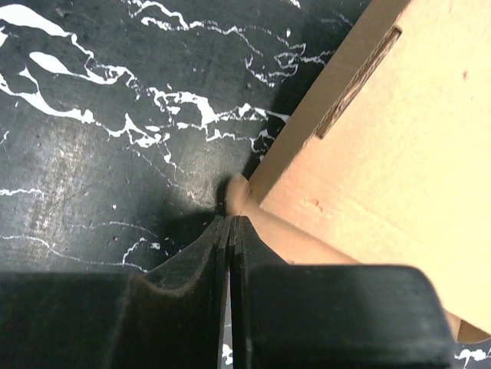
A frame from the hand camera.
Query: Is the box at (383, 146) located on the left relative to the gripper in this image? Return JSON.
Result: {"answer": false}
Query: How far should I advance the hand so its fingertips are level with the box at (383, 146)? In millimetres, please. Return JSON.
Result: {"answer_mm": 15}
